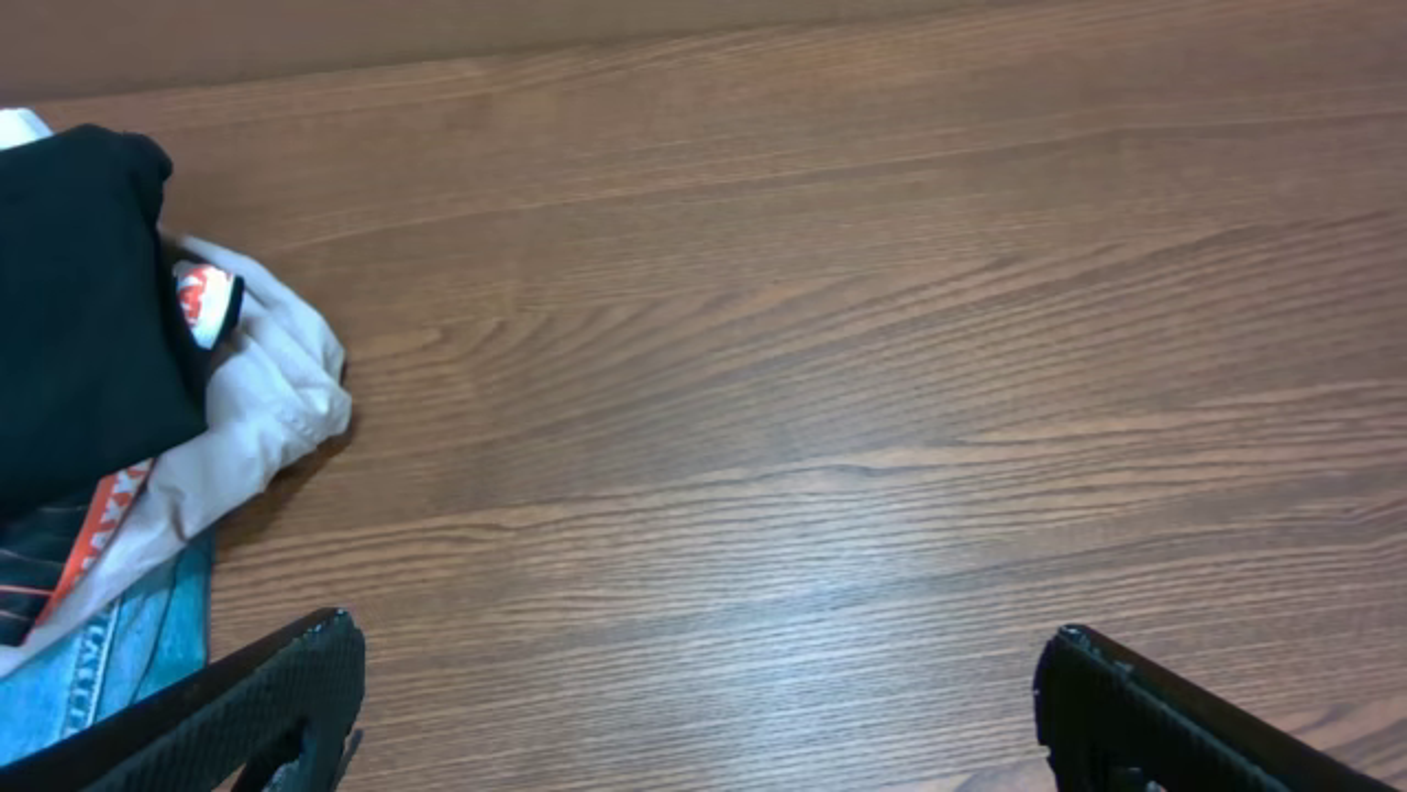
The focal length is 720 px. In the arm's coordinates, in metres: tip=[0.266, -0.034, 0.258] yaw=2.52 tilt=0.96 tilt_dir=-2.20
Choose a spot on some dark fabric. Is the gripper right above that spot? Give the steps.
Dark fabric: pixel (104, 366)
Where the gripper would land: (694, 748)
Error right in the image ≈ -0.222 m
Error up in the image ≈ 0.120 m
Image right, in the arm's axes = (cos(yaw), sin(yaw)) = (cos(2.52), sin(2.52)) = (-0.813, 0.582)
Image up, in the arm's axes = (-sin(yaw), cos(yaw)) = (-0.582, -0.813)
Move = error right × image right + error up × image up = -0.222 × (-0.813, 0.582) + 0.120 × (-0.582, -0.813) = (0.111, -0.227) m
New position = tip + move = (0.266, -0.034) + (0.111, -0.227) = (0.377, -0.261) m
Length of the move = √(0.111² + (-0.227)²) = 0.253 m
Lined up (within 0.02 m)? 0.253 ≥ 0.02, so no
